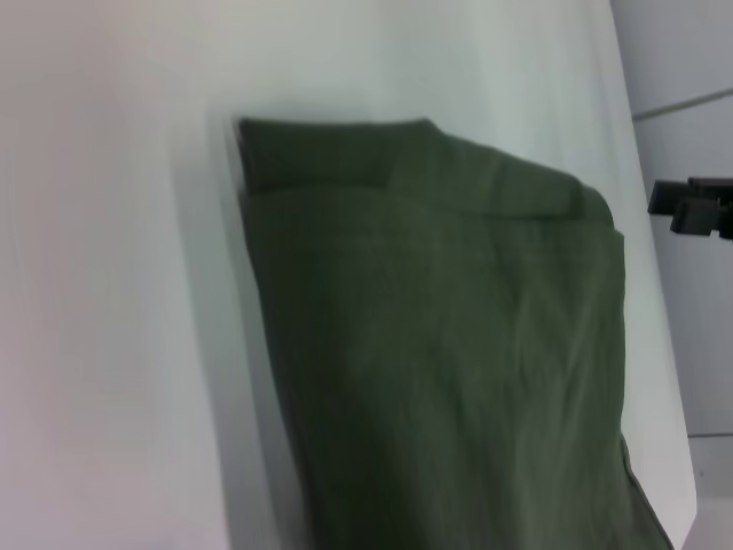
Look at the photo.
**Question:** What's the range from the camera to point x=80, y=390?
**Answer:** 20.5 cm.

**Question:** How far does the camera sit from point x=670, y=108?
**Answer:** 79.3 cm.

**Question:** Given 10 cm, is point x=105, y=100 nearer the camera than that? True or false?
**Answer:** False.

**Question:** Could you tell me how far apart point x=692, y=397 and point x=105, y=100 really are?
**Answer:** 75.3 cm.

**Question:** Depth of point x=121, y=116 from the viewer?
**Answer:** 23.1 cm.

**Question:** So which is further, point x=684, y=430 or point x=443, y=107?
**Answer:** Point x=684, y=430.

